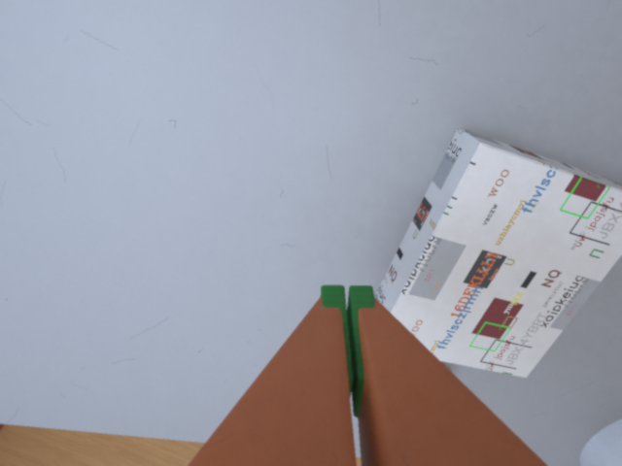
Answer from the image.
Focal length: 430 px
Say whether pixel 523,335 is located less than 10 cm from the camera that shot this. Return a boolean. False
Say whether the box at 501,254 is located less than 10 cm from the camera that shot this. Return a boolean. False
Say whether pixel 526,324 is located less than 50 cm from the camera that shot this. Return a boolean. True
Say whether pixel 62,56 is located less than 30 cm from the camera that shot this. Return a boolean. True
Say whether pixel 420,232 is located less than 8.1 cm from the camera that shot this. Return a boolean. False
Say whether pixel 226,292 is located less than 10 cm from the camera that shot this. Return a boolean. False
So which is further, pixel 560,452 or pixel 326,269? Pixel 560,452
